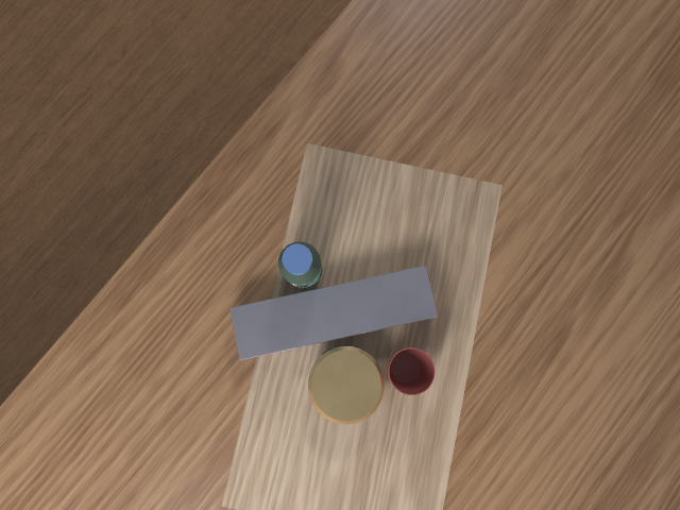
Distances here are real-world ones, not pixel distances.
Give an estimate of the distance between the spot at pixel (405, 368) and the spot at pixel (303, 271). 18.6 cm.
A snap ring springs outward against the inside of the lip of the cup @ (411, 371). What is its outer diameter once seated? 4.8 cm.
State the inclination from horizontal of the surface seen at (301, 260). 0 deg.
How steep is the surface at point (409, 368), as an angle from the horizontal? 0 deg.
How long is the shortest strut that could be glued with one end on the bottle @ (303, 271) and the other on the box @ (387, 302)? 0.5 cm.
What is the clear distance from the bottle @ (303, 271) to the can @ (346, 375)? 7.5 cm.
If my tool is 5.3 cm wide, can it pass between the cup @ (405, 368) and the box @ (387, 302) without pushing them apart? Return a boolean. False
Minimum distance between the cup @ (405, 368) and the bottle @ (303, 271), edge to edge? 11.9 cm.
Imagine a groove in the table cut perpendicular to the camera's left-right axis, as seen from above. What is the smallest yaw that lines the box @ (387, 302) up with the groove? 73 deg.
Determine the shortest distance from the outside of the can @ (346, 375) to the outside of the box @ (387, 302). 0.9 cm.
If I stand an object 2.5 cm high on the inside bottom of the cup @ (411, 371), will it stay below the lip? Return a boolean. True
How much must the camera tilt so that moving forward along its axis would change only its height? 7 deg.
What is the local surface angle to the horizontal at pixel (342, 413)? 0 deg.
